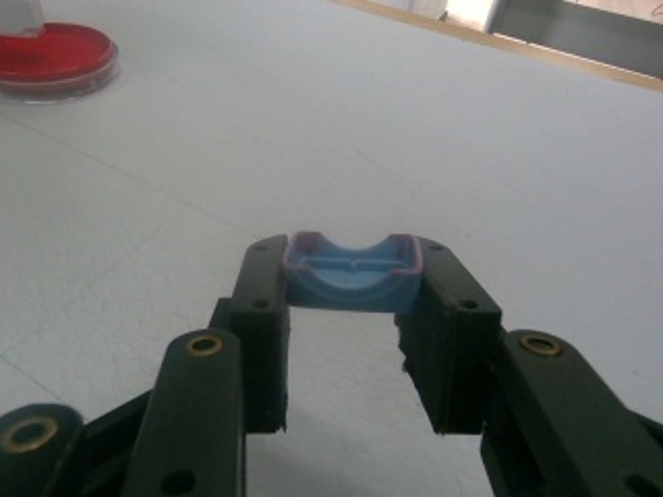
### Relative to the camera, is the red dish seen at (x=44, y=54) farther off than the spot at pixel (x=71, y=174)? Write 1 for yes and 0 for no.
1

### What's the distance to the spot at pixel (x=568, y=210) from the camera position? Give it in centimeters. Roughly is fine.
23cm, roughly.

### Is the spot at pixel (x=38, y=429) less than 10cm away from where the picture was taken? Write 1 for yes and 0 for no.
1

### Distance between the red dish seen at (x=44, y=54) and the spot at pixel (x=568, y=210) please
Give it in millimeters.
303mm

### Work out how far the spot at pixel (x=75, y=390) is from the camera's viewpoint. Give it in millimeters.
It's about 132mm away.

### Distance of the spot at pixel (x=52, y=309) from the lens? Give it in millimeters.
150mm, roughly.

